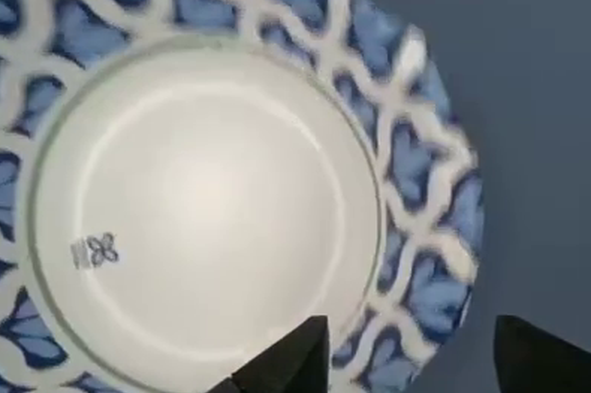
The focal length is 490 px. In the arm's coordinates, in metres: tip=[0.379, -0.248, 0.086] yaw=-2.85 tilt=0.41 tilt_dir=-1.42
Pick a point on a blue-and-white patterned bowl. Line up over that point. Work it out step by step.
Blue-and-white patterned bowl: pixel (20, 45)
Spot straight below the gripper: (386, 317)
Error right in the image ≈ -0.107 m
Error up in the image ≈ 0.081 m
Image right, in the arm's axes = (cos(yaw), sin(yaw)) = (cos(-2.85), sin(-2.85)) = (-0.958, -0.287)
Image up, in the arm's axes = (-sin(yaw), cos(yaw)) = (0.287, -0.958)
Move = error right * image right + error up * image up = -0.107 * (-0.958, -0.287) + 0.081 * (0.287, -0.958) = (0.126, -0.047) m
New position = tip + move = (0.379, -0.248) + (0.126, -0.047) = (0.505, -0.295) m
Length of the move = sqrt(0.126^2 + (-0.047)^2) = 0.134 m
Lined up to begin with (within 0.02 m)? 0.134 >= 0.02, so no
